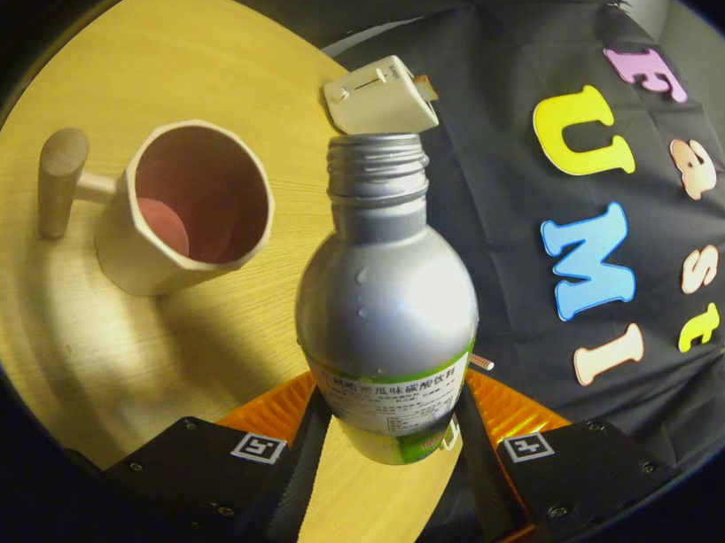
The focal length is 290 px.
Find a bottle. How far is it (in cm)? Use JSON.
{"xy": [387, 317], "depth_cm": 7.5}
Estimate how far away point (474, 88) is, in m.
0.692
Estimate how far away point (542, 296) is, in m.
0.722
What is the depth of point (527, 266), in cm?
72.6
